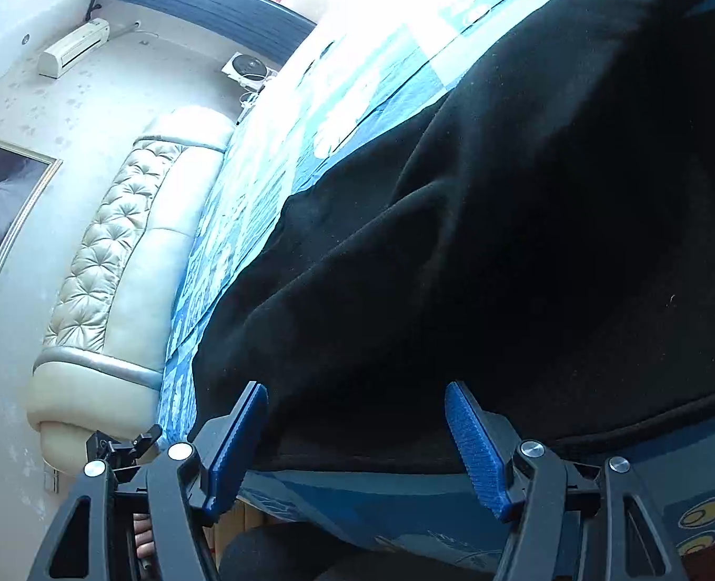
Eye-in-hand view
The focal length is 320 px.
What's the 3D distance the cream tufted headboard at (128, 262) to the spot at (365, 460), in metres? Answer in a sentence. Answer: The cream tufted headboard at (128, 262) and the spot at (365, 460) are 1.336 m apart.
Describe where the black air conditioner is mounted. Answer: The air conditioner mounted high on the wall is white, not black.
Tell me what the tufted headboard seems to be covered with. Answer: The headboard seems to be covered with leather or imitation leather.
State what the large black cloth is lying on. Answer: The black cloth is lying on a bed with a blue patterned cover.
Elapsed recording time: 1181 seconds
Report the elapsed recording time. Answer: 1181 seconds
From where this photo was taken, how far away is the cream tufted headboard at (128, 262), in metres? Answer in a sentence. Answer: The cream tufted headboard at (128, 262) sits 1.064 m from the camera.
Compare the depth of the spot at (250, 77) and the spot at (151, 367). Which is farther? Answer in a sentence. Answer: Comparing how far the spot at (250, 77) and the spot at (151, 367) are from the camera, the farther is the spot at (250, 77).
